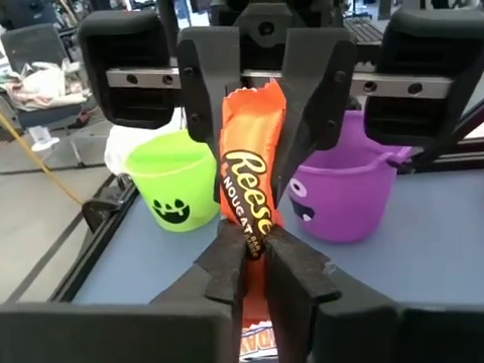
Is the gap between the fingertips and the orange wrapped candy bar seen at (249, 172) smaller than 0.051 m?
Yes.

